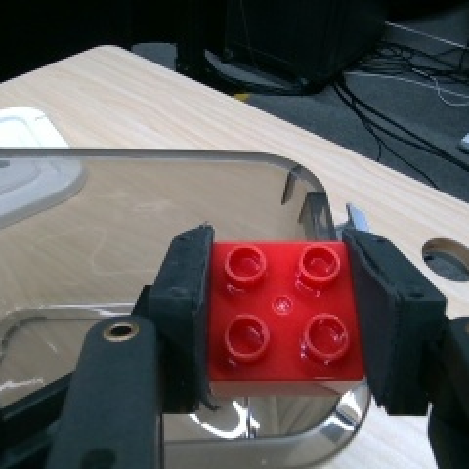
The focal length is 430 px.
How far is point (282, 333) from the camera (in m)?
0.092
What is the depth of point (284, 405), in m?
0.259
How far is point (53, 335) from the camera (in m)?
0.299
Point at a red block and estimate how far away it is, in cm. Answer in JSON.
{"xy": [284, 337], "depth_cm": 9.2}
